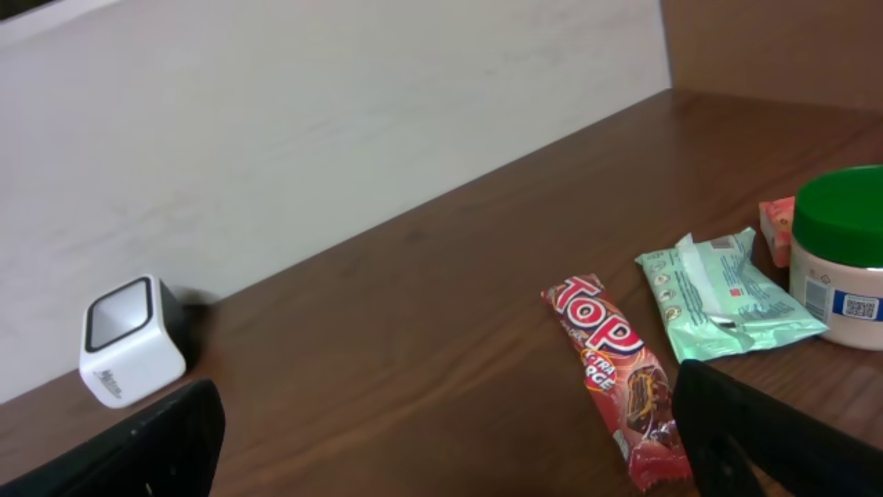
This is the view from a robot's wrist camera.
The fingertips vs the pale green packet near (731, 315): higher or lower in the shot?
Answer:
lower
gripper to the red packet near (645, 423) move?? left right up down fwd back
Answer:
right 9.7 cm, down 9.1 cm, forward 8.5 cm
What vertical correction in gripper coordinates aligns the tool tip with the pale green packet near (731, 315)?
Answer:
down 6.6 cm
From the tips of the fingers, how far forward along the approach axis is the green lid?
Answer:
13.3 cm
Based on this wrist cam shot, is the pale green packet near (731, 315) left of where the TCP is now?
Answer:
no
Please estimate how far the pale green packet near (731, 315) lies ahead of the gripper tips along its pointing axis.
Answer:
13.8 cm
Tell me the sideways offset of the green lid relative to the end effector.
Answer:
right 19.4 cm
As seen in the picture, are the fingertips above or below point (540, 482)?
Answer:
above
